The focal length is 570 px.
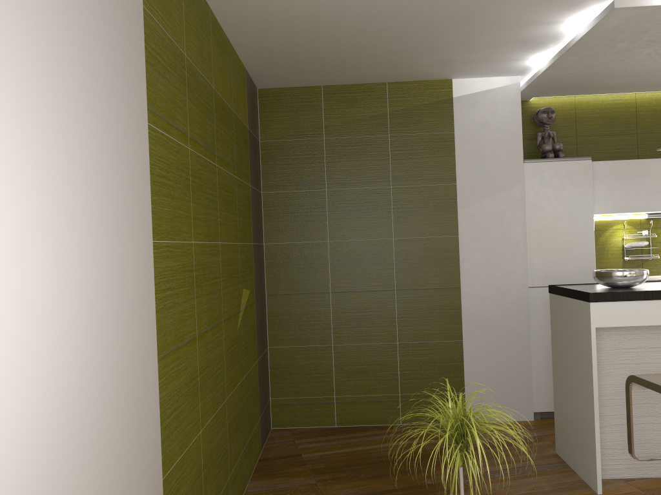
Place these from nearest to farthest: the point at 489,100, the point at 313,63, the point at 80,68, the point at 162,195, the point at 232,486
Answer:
1. the point at 80,68
2. the point at 162,195
3. the point at 232,486
4. the point at 313,63
5. the point at 489,100

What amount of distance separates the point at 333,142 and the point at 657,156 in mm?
2847

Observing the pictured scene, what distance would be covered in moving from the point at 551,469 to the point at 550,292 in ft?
3.69

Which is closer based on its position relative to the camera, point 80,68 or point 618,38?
point 80,68

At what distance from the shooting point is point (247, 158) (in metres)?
4.01

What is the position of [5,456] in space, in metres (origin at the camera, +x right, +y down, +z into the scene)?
(-0.63, 0.41, 1.12)

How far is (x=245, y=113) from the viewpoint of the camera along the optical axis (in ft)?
13.2

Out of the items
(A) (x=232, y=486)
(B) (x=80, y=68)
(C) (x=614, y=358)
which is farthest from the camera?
(C) (x=614, y=358)

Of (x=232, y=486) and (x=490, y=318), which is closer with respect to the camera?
(x=232, y=486)

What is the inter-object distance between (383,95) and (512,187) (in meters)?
1.27

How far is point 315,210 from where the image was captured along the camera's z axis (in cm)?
461

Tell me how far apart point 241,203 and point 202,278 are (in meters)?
1.15

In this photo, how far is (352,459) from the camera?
3.88 m

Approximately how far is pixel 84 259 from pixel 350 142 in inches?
131

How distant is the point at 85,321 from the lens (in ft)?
4.84

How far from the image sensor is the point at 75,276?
4.70 ft

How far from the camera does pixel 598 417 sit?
321 cm

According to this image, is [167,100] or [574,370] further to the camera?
[574,370]

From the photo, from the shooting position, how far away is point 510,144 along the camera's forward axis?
4556mm

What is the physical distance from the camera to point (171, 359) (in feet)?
7.07

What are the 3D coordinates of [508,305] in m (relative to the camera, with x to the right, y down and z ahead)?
(1.42, 0.47, 4.56)

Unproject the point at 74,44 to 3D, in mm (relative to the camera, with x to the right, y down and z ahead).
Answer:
(-661, -524, 1478)

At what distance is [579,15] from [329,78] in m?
1.82
